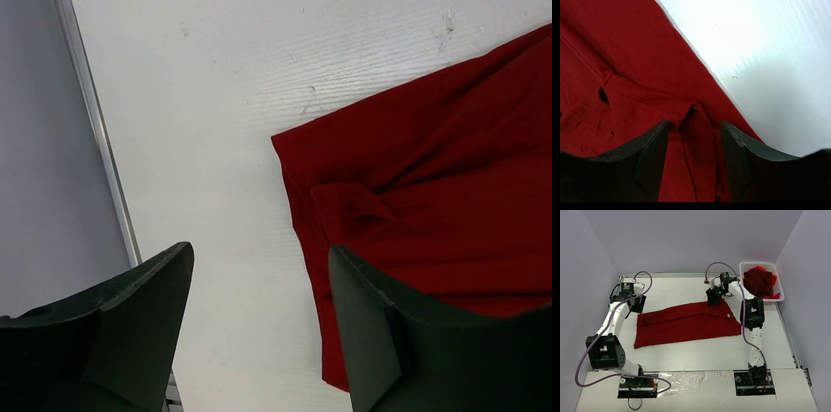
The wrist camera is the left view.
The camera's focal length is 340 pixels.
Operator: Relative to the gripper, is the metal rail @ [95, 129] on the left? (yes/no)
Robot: yes
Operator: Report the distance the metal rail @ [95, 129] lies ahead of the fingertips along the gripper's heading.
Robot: approximately 192 millimetres
